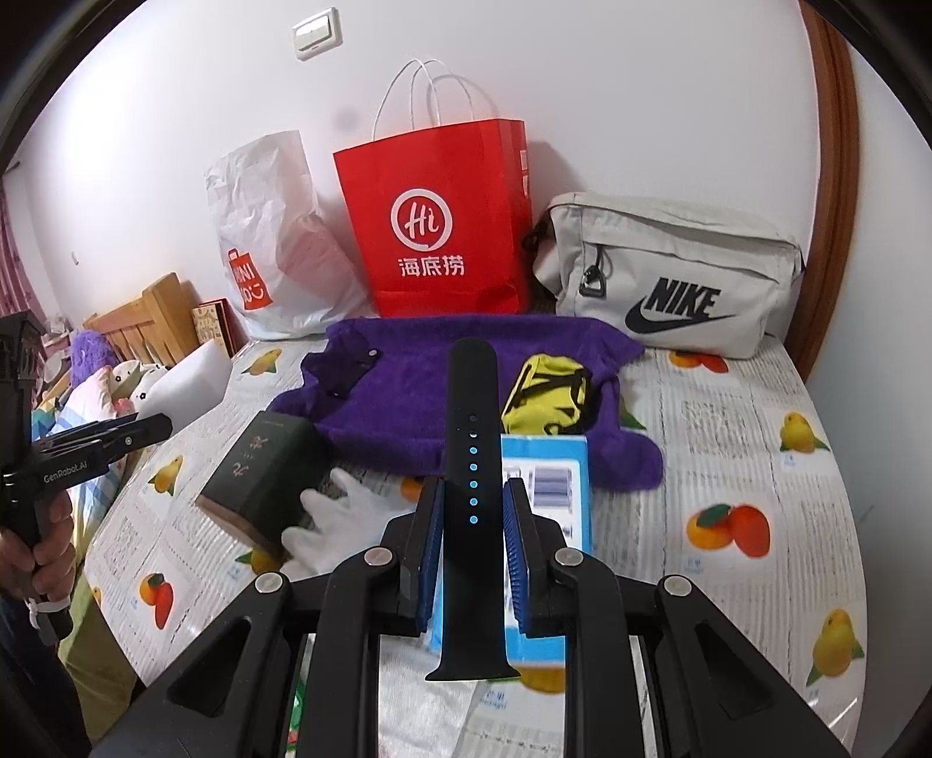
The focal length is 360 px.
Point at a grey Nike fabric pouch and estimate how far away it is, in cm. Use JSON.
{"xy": [669, 281], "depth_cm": 35.0}
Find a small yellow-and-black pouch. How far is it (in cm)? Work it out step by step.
Position in the image: (549, 393)
Edge pixels: (509, 394), (592, 394)
Size in pixels = 592 - 509 = 83 px
Physical size: about 8.0 cm
Distance = focal length * physical size / size in pixels = 360 * 8.0 / 83 = 34.7 cm
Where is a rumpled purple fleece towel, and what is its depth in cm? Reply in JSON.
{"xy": [420, 396], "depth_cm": 39.2}
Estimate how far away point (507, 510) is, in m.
0.106
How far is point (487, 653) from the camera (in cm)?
8.5
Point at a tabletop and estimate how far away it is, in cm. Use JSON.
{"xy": [756, 465], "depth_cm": 26.4}
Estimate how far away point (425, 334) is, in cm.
46.0
